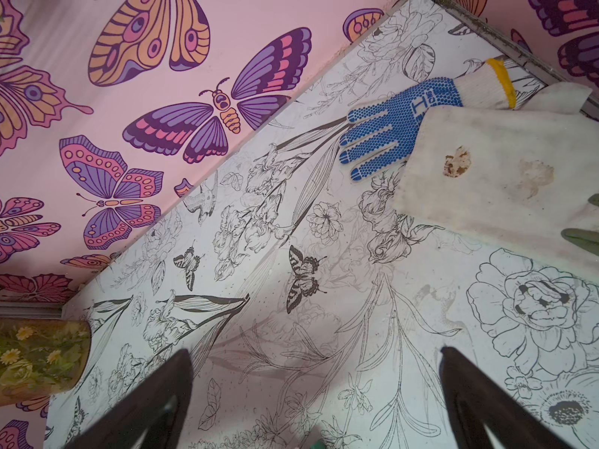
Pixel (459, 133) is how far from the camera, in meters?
0.275 meters.
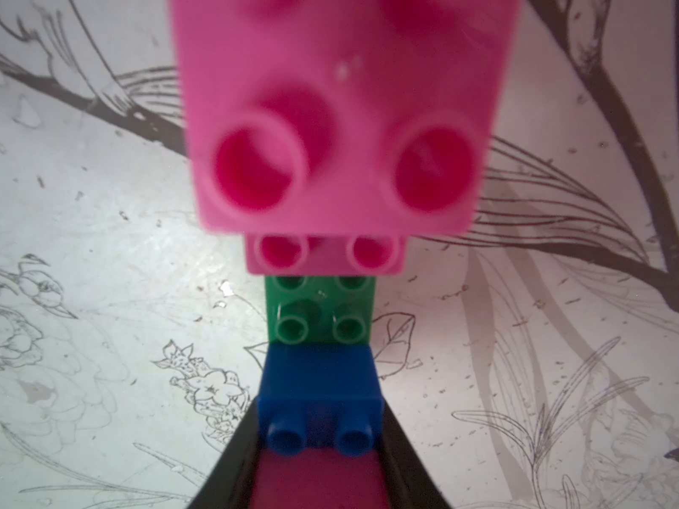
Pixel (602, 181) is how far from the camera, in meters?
0.098 meters.
